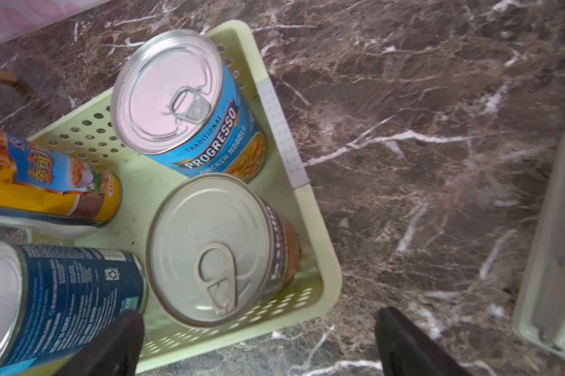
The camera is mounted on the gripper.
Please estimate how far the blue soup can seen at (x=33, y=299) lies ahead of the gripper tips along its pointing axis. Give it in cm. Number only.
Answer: 5
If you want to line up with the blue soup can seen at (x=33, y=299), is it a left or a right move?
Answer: left
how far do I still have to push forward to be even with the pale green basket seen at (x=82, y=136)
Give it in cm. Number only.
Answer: 19
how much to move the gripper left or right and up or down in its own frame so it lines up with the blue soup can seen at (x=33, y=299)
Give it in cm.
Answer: 15 to the left, 5 down
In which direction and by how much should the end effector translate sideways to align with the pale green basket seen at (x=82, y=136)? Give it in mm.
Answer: 182 to the left
